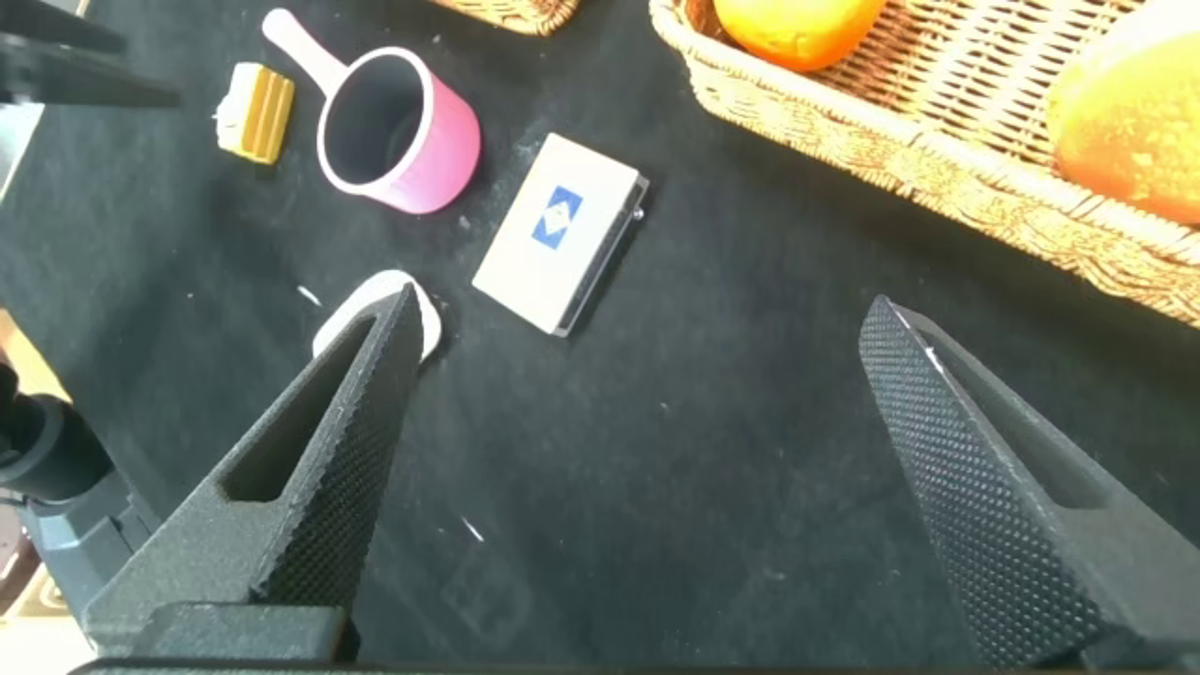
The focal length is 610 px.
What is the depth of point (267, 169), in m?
0.47
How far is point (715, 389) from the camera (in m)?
0.30
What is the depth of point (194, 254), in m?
0.49
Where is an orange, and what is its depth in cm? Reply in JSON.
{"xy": [797, 34], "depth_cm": 25.2}
